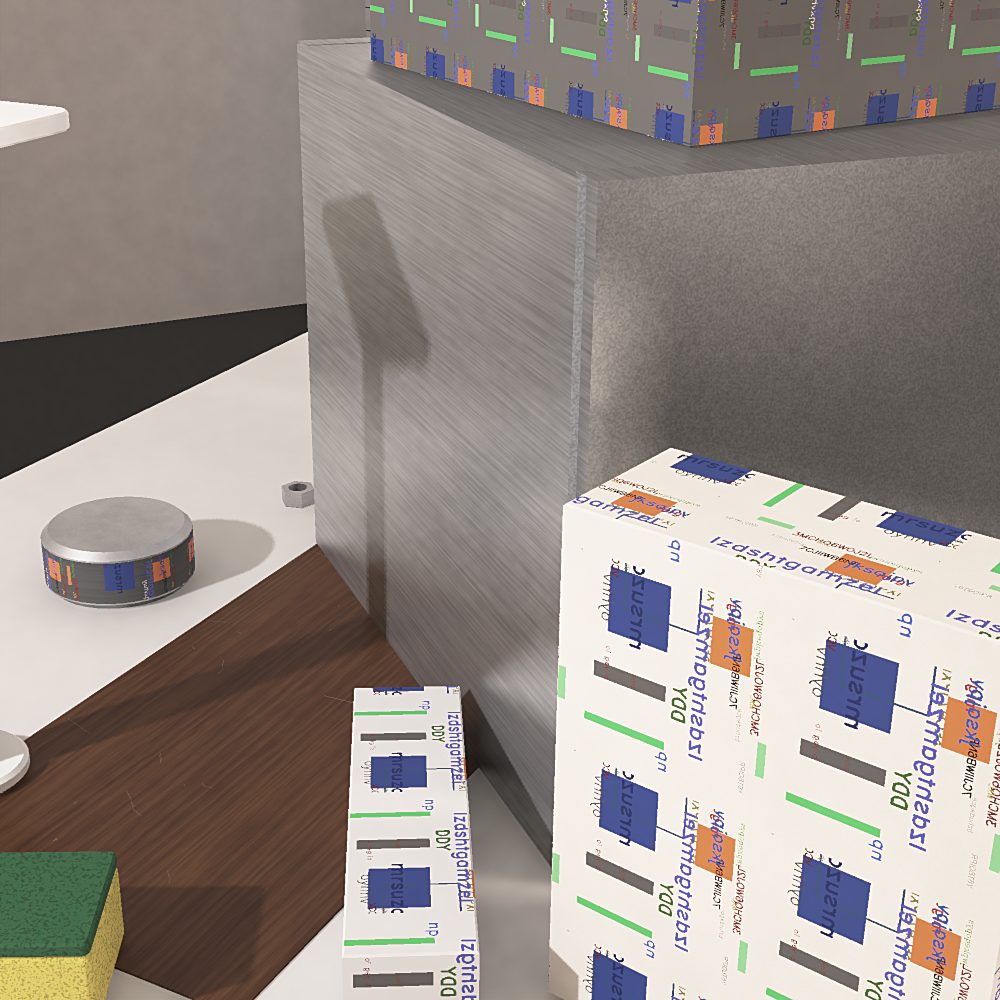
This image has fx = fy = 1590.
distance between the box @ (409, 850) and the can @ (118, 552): 32.8 centimetres
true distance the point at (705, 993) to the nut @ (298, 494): 53.3 centimetres
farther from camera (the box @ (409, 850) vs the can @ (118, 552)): the can
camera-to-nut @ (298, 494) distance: 101.7 centimetres
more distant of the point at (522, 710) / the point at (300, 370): the point at (300, 370)
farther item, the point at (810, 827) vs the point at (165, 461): the point at (165, 461)
